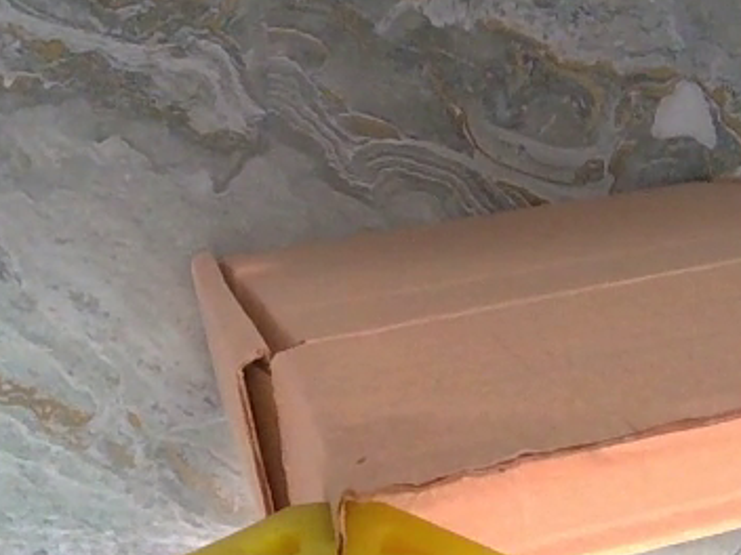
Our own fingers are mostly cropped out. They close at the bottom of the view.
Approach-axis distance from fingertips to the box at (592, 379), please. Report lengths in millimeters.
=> About 24 millimeters, forward only.
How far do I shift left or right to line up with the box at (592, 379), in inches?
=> 1.4 inches right to line up with the box at (592, 379).
